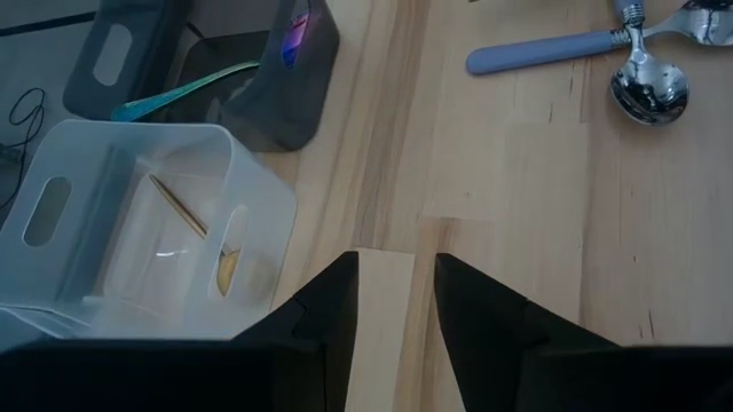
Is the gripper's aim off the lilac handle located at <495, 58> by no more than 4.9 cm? No
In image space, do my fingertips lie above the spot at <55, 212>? No
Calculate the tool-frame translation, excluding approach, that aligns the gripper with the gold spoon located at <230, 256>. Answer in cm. left 9.3, down 4.7
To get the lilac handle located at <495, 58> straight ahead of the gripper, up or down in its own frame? up
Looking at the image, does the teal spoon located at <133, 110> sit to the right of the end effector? No
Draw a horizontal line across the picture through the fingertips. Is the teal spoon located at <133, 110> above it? Yes
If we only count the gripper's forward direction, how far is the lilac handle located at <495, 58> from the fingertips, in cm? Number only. 17.0
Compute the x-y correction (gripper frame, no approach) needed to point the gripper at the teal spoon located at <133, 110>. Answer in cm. left 21.3, up 2.8
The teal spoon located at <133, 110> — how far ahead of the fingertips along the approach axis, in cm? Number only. 22.8
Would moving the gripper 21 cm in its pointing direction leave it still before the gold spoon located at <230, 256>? No
